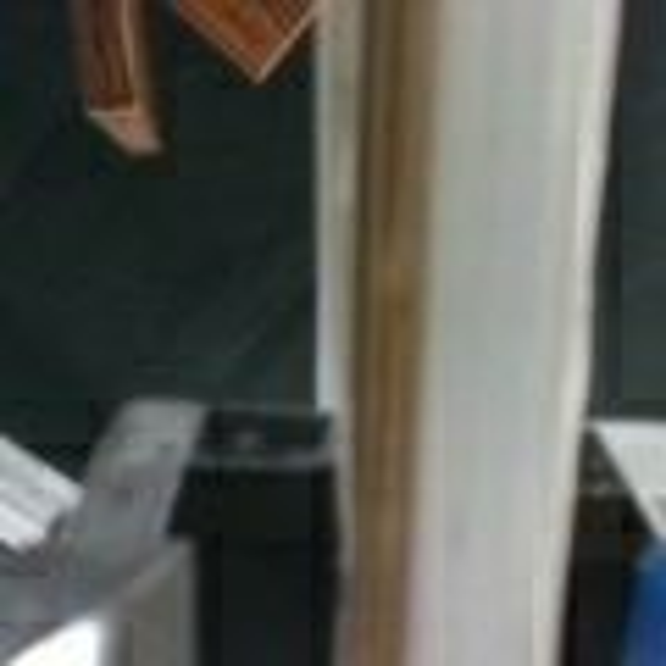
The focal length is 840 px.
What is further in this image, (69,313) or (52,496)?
(69,313)

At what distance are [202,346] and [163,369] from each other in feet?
0.130

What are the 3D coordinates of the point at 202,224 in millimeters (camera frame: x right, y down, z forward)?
(-125, -107, 666)

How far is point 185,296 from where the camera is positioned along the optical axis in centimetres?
68.9

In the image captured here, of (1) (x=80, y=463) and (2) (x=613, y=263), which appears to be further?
(1) (x=80, y=463)

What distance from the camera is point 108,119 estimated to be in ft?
0.729

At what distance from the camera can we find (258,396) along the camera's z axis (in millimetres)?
728

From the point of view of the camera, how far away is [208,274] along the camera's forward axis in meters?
0.682

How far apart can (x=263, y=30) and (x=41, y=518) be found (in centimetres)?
34.1

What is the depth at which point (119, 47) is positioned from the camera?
0.673ft

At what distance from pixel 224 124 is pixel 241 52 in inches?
10.98

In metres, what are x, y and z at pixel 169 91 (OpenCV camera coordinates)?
(-0.141, -0.198, 0.626)

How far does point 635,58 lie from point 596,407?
10.29 inches

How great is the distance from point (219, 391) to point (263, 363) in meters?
0.047

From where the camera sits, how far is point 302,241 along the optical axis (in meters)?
0.675

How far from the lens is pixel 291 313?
0.698 metres

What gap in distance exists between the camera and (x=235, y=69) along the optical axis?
62.1 cm

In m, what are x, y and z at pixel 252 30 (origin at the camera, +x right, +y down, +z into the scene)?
(-0.046, -0.140, 0.361)

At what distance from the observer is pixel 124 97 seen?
0.683ft

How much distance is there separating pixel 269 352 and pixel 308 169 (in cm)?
15.8

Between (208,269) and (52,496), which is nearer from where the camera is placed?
(52,496)
